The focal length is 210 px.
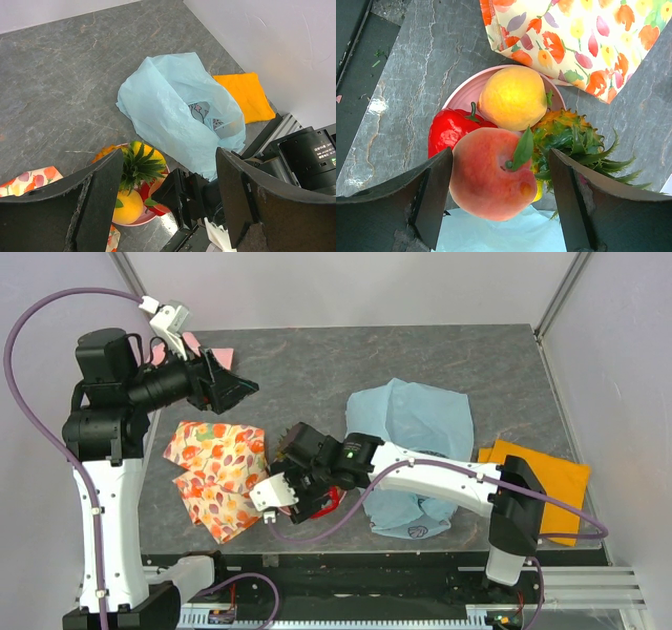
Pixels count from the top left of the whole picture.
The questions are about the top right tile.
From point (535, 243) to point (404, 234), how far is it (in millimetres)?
259

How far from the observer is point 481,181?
0.133 metres

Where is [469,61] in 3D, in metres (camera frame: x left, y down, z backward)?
(0.043, -0.082, -0.259)

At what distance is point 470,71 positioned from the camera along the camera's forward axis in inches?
10.38

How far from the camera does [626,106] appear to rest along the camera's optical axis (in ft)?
1.311

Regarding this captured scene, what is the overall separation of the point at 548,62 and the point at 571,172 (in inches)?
7.51

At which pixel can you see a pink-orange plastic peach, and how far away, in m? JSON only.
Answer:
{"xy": [490, 176], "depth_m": 0.133}

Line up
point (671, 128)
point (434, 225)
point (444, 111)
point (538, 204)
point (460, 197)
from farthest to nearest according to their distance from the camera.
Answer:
point (671, 128)
point (538, 204)
point (444, 111)
point (460, 197)
point (434, 225)

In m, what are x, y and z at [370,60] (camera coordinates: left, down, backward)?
(0.150, -0.075, -0.231)

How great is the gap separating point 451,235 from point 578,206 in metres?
0.210

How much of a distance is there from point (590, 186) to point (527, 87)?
0.148m

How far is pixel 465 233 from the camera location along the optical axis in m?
0.259

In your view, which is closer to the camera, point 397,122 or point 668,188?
point 397,122

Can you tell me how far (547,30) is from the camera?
0.262m

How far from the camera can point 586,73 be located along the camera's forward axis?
0.292 meters

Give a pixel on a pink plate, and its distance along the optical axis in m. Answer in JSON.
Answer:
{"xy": [462, 94], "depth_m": 0.249}

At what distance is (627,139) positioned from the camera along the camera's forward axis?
0.434 meters

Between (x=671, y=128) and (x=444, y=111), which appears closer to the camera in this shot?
(x=444, y=111)

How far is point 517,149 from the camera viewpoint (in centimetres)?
14.2
